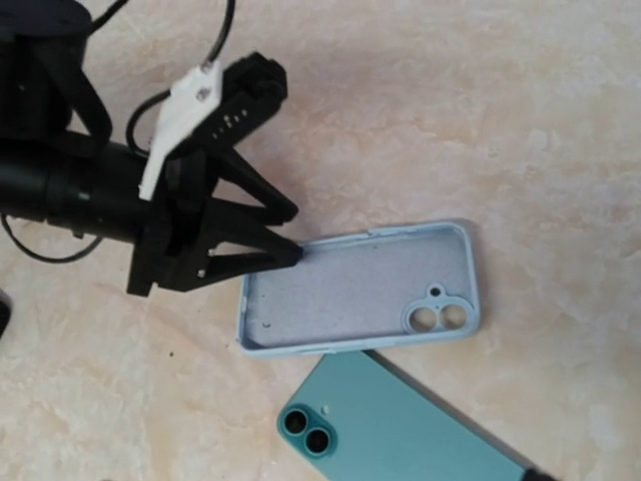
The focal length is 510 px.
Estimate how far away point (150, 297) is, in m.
0.38
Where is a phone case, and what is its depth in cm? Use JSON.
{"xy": [382, 288], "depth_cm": 31.9}
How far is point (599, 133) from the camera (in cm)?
31.0
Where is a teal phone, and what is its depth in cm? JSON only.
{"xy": [355, 420], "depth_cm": 28.3}
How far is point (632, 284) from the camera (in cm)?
26.5
